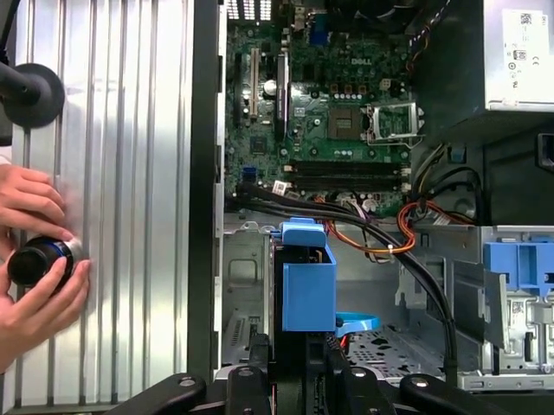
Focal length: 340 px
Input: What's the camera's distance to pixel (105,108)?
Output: Around 445 millimetres.
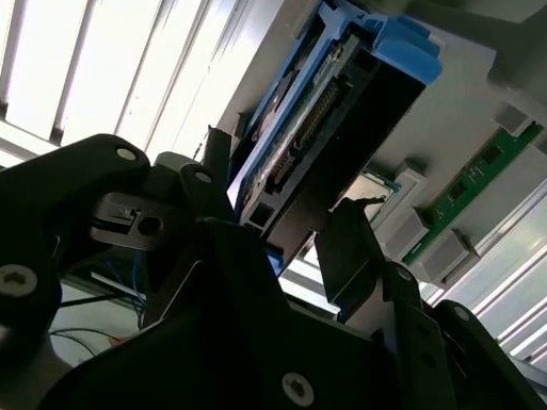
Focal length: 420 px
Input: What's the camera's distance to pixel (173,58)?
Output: Around 260 millimetres.
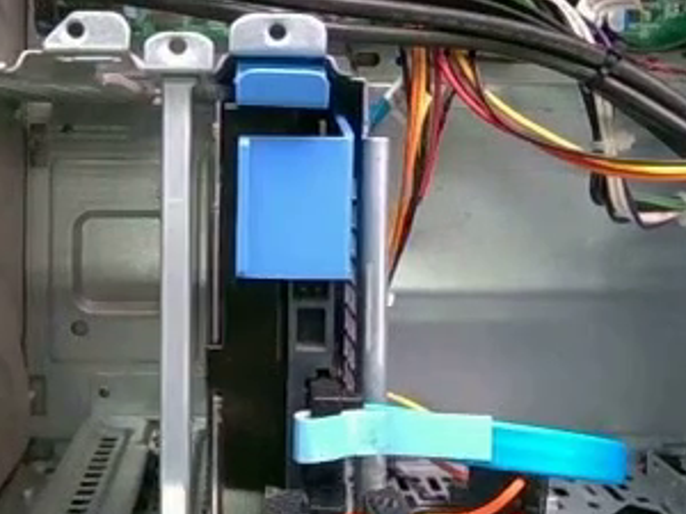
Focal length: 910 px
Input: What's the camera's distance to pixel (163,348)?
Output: Around 170 millimetres.
